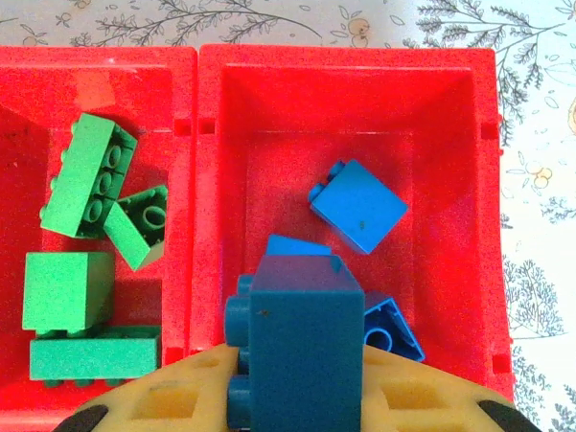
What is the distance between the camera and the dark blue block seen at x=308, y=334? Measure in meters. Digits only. 0.062
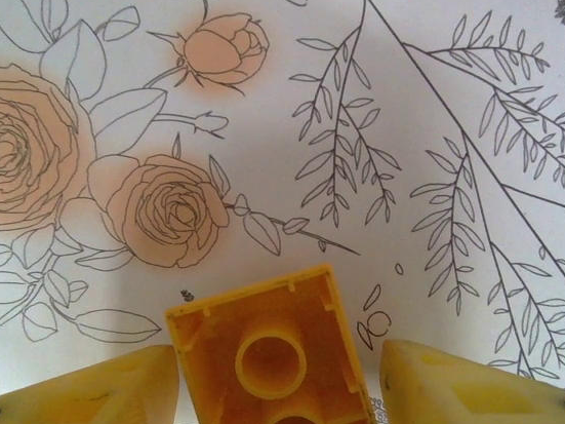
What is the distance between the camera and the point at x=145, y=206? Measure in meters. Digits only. 0.094
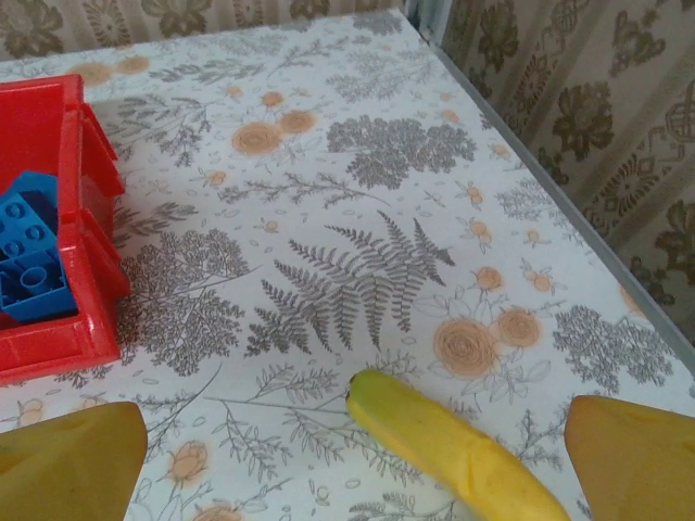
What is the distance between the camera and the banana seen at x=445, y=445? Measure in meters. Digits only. 0.184
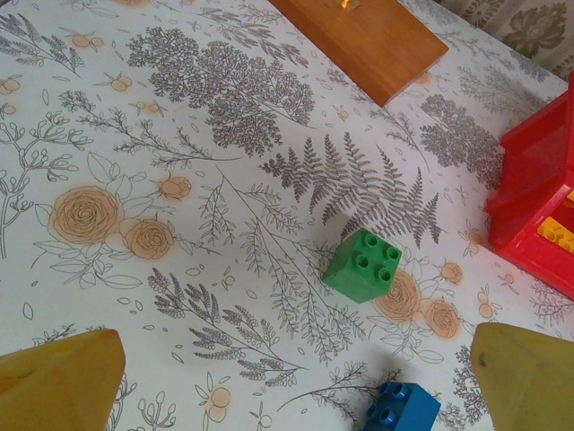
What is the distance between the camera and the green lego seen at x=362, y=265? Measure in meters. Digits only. 0.213
